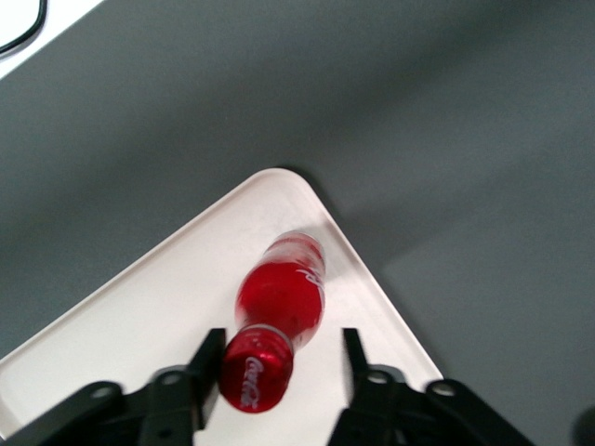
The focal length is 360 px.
measured distance the slim red coke bottle at (277, 312) to the point at (172, 284) (cm) ... 17.8
